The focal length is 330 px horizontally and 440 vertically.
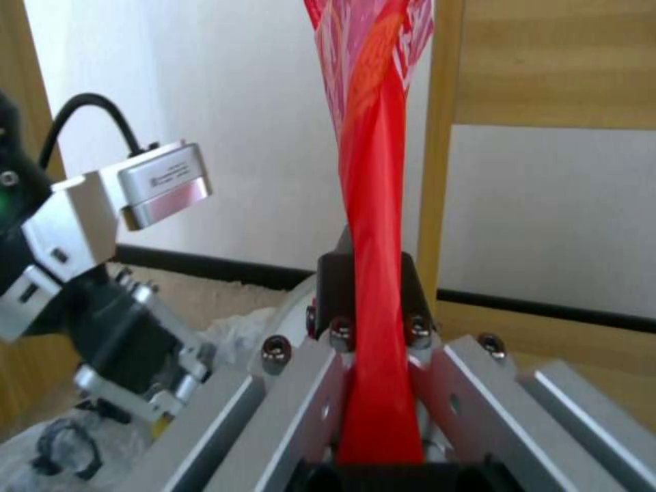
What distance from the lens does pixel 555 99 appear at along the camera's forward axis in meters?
0.191

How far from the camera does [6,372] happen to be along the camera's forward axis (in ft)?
1.743

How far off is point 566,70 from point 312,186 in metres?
0.603

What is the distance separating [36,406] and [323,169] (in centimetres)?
63.2

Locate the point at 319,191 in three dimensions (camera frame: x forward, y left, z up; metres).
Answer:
(0.760, 0.027, 0.093)

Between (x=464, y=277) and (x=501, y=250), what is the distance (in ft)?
0.292

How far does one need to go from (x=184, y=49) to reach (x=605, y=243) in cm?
94.4

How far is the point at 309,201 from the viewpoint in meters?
0.773

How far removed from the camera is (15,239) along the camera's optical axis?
130 millimetres

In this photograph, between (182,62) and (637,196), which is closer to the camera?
(637,196)

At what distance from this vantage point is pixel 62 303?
0.466 feet

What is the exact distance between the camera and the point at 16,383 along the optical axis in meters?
0.544

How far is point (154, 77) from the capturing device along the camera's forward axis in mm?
777

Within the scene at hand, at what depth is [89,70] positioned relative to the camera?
0.814 meters

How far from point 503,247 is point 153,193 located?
2.360 ft

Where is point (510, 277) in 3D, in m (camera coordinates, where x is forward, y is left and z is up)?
(0.725, -0.395, -0.052)

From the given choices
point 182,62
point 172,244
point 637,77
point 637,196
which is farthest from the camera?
point 172,244

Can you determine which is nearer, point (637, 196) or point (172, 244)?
point (637, 196)

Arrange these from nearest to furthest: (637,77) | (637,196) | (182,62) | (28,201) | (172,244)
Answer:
(28,201)
(637,77)
(637,196)
(182,62)
(172,244)

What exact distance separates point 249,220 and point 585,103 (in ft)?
2.398

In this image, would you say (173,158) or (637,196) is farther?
(637,196)

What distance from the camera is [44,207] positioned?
13.1 cm

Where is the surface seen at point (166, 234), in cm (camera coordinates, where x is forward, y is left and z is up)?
(91.0, 45.7, 2.3)
